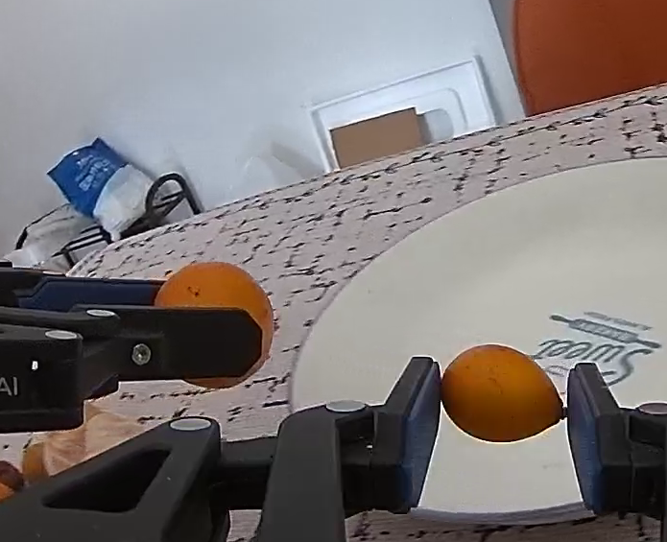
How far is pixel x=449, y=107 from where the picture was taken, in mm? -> 1743 millimeters.
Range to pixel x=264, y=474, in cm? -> 9 centimeters.
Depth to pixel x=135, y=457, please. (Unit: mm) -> 90 millimeters.
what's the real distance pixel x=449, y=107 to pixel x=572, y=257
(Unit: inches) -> 59 inches.
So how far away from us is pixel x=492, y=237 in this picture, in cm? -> 32 centimeters.
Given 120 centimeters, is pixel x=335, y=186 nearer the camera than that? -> Yes.
